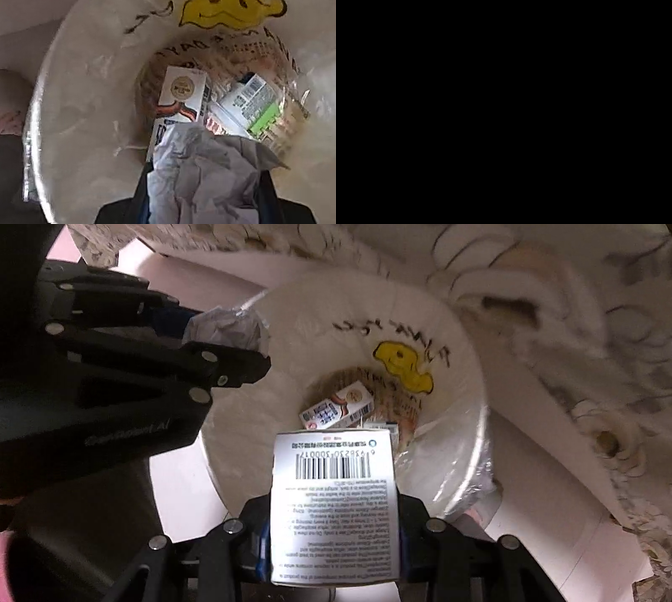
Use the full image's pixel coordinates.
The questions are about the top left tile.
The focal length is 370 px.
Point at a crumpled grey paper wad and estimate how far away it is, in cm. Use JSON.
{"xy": [205, 214], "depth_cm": 9.0}
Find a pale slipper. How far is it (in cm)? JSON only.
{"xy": [4, 100], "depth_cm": 40.0}
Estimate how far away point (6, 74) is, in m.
0.43
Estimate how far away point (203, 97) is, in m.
0.42
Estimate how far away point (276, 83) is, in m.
0.42
